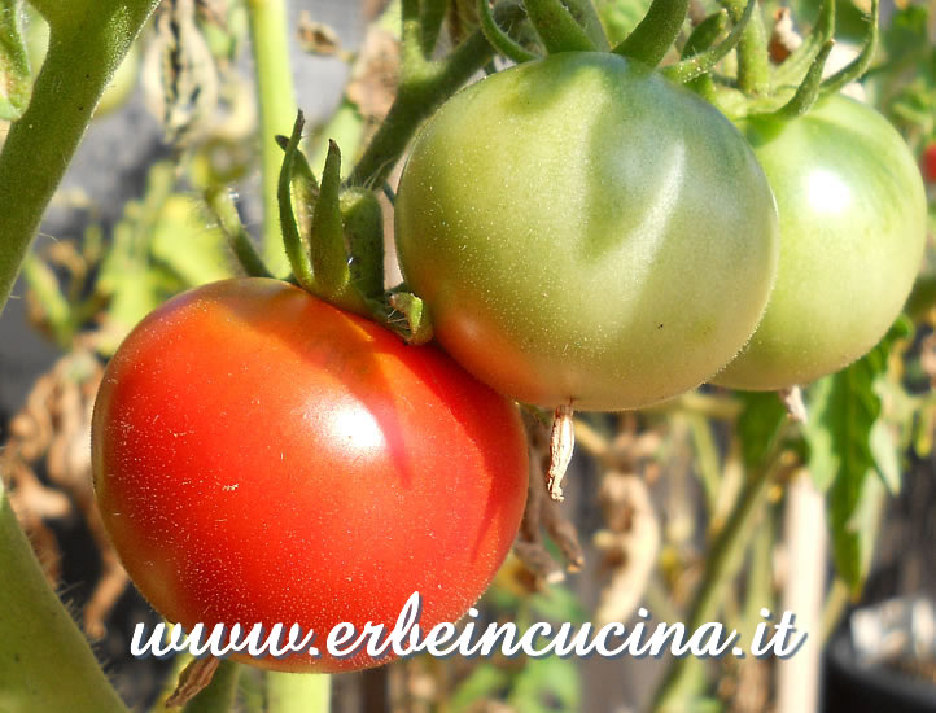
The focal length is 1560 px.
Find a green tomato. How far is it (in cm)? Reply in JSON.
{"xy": [587, 232], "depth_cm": 19.7}
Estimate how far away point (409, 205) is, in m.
0.206
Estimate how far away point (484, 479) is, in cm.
22.0
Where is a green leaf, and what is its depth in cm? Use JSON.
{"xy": [852, 453], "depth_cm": 32.5}
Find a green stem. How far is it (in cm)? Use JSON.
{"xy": [421, 103], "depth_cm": 24.0}
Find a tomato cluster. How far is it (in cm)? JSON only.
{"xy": [521, 305], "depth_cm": 19.9}
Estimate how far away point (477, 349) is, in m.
0.207
